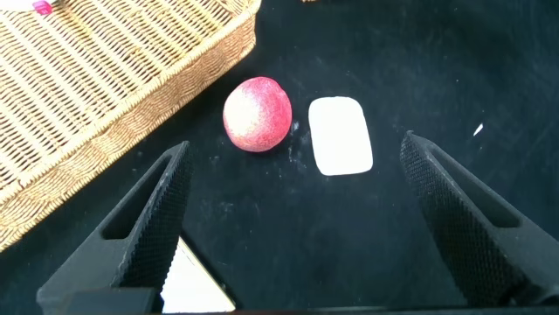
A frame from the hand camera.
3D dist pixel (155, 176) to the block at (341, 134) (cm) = 24.3
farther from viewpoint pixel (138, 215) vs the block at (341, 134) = block at (341, 134)
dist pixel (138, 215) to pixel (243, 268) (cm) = 21.3
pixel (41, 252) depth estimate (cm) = 26.0
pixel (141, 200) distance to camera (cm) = 8.7
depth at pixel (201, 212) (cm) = 28.5
